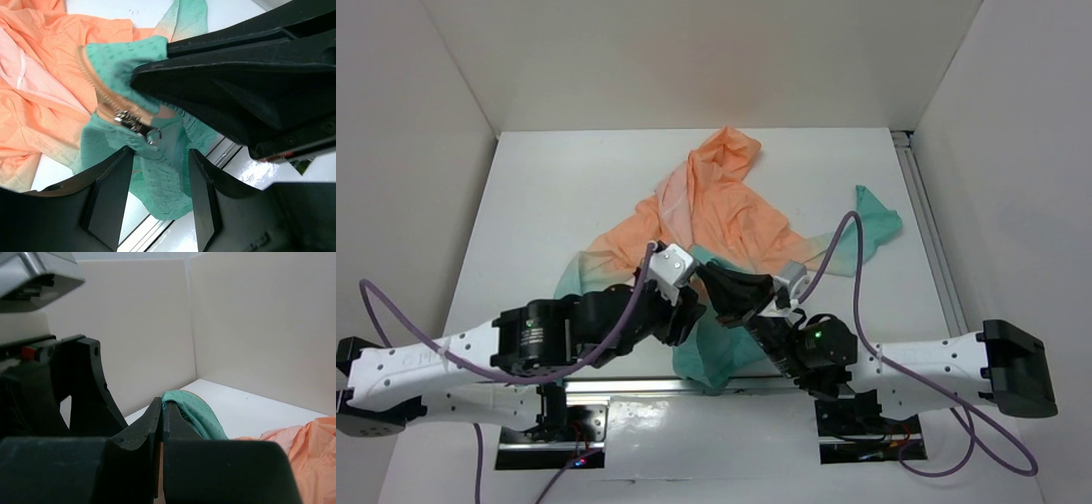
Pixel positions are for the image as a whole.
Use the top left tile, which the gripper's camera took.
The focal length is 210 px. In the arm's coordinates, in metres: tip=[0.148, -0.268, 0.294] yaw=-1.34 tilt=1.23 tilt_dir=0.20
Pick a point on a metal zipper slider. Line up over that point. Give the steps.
Metal zipper slider: at (137, 125)
Going straight down, the gripper lands at: (159, 151)
Error right in the picture ≈ -0.014 m
Error up in the picture ≈ 0.003 m
Picture right, in the arm's axes = (cos(yaw), sin(yaw)) = (cos(-1.34), sin(-1.34)) = (0.229, -0.973)
Picture up, in the arm's axes = (-sin(yaw), cos(yaw)) = (0.973, 0.229)
Move = error right × picture right + error up × picture up = -0.014 × (0.229, -0.973) + 0.003 × (0.973, 0.229) = (0.000, 0.014) m
Target = tip + move = (0.148, -0.268) + (0.000, 0.014) = (0.148, -0.254) m
Distance to move = √(0.000² + 0.014²) = 0.014 m
Lined up before the move (within 0.02 m)? 0.014 < 0.02, so yes
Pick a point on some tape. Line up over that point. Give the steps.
Tape: at (91, 78)
Going straight down, the gripper lands at: (159, 151)
Error right in the picture ≈ -0.035 m
Error up in the picture ≈ 0.020 m
Picture right, in the arm's axes = (cos(yaw), sin(yaw)) = (cos(-1.34), sin(-1.34)) = (0.229, -0.973)
Picture up, in the arm's axes = (-sin(yaw), cos(yaw)) = (0.973, 0.229)
Move = error right × picture right + error up × picture up = -0.035 × (0.229, -0.973) + 0.020 × (0.973, 0.229) = (0.011, 0.039) m
Target = tip + move = (0.148, -0.268) + (0.011, 0.039) = (0.159, -0.229) m
Distance to move = √(0.011² + 0.039²) = 0.041 m
Lined up before the move (within 0.02 m)? 0.041 ≥ 0.02, so no
